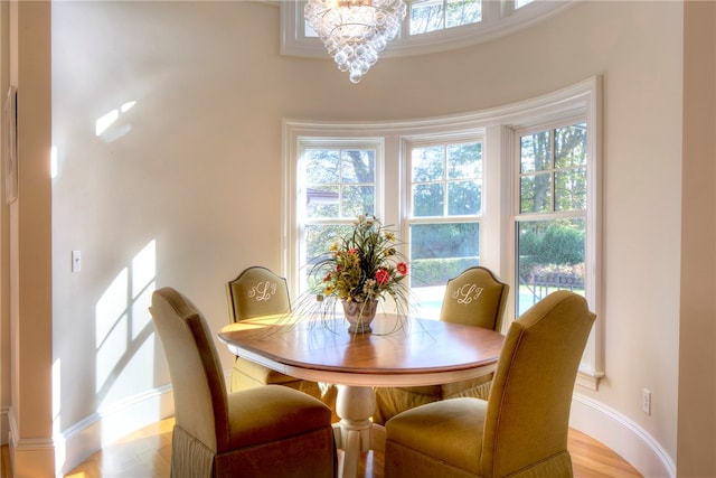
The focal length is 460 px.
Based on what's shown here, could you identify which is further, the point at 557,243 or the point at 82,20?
the point at 557,243

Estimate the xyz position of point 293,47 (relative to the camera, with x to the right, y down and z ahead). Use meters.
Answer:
(-0.50, -1.49, 3.61)

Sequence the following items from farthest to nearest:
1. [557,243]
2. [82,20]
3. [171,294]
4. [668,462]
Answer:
[557,243]
[82,20]
[668,462]
[171,294]

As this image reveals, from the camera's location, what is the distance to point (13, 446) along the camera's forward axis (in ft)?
7.60

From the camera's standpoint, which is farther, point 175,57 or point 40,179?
point 175,57

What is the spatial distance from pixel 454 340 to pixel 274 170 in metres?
2.12

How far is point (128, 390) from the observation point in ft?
9.48

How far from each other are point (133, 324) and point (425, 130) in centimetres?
247

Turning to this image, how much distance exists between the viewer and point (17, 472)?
7.30 ft

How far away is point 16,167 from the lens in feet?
7.43

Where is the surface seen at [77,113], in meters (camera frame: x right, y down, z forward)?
(-1.51, -0.68, 2.50)

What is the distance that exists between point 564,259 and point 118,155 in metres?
2.89

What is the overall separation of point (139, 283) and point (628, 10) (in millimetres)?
3238

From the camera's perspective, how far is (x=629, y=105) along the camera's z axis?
97.6 inches

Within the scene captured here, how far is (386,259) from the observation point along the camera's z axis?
2256 millimetres

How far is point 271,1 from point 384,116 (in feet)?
4.04

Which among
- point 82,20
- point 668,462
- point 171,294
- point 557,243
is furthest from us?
point 557,243

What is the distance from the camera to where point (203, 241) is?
10.8 ft

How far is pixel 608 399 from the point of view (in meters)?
2.68

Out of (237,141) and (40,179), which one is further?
(237,141)

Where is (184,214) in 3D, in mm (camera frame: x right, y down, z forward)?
(-1196, -169, 3186)

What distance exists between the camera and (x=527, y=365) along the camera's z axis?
1.48 m

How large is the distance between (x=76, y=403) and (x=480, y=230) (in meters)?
2.79
